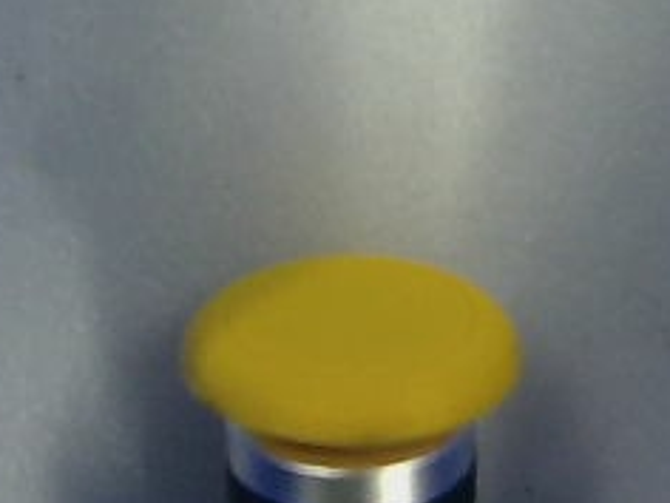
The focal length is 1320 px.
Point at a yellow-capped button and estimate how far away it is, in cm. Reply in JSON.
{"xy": [347, 356], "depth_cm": 15.3}
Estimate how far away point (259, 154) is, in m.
0.170
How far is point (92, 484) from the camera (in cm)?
17.7
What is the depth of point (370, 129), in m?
0.169
